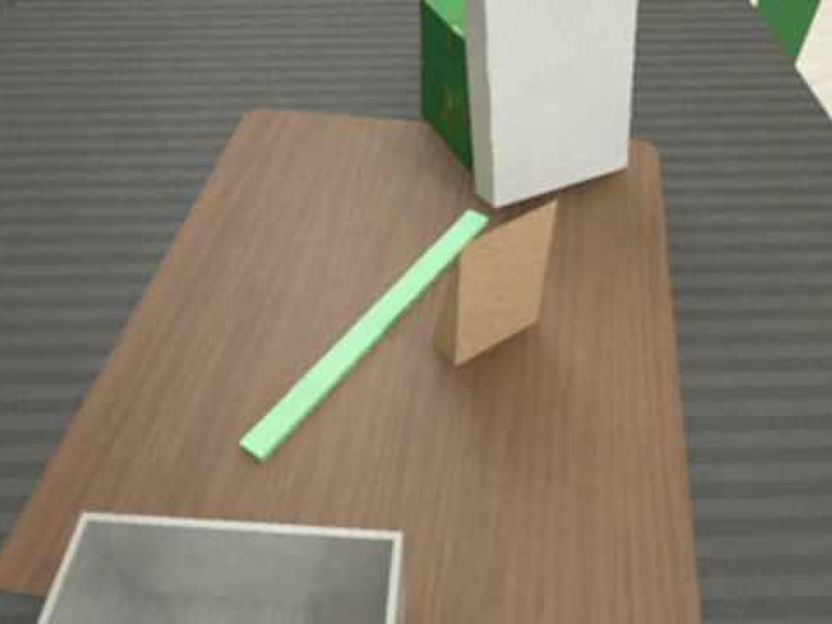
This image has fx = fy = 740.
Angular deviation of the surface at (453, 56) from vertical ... 0 degrees
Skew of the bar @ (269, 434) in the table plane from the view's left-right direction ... 55 degrees
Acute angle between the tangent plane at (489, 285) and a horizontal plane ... 90 degrees
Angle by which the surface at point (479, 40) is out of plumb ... 1 degree
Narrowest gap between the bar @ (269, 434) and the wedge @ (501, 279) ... 0.9 inches
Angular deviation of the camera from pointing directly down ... 42 degrees
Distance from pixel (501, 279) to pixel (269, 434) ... 5.3 inches
